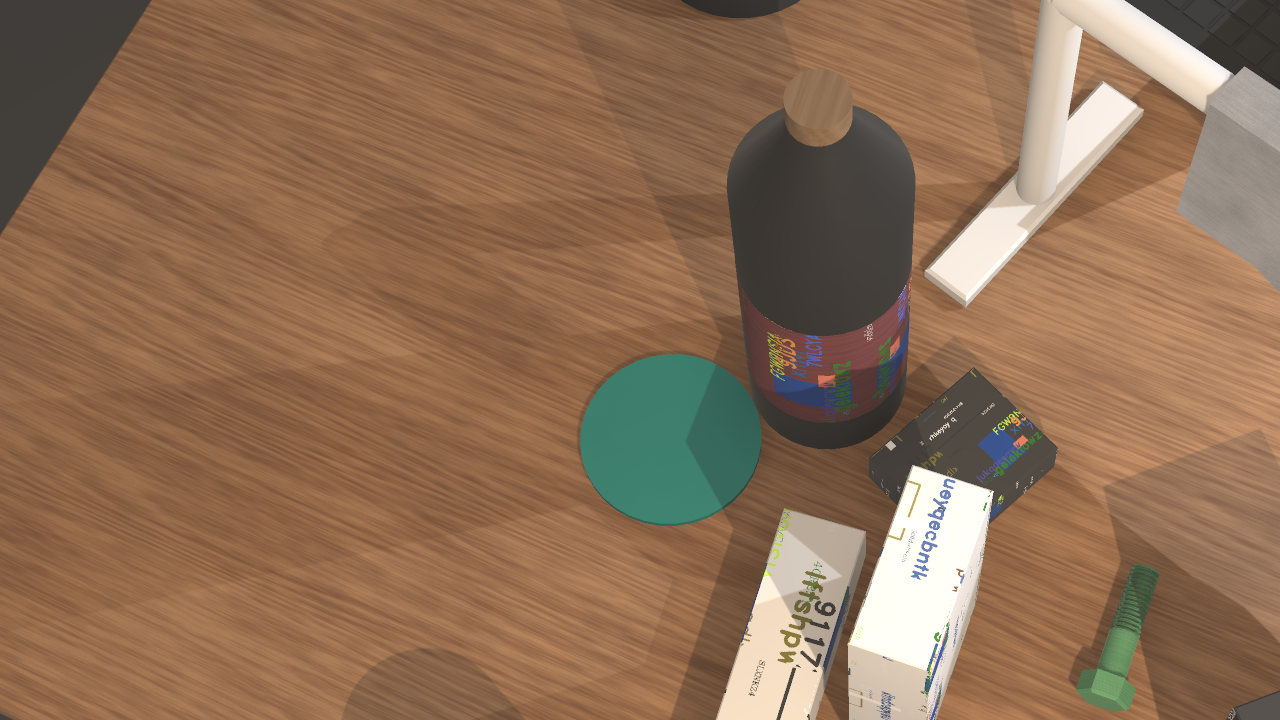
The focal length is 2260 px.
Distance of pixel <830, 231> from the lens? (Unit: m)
1.03 metres
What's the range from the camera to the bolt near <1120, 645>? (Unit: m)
1.17 metres
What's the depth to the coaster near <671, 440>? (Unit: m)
1.26 metres
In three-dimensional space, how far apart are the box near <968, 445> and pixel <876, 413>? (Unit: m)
0.05 metres
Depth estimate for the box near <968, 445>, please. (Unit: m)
1.21 metres
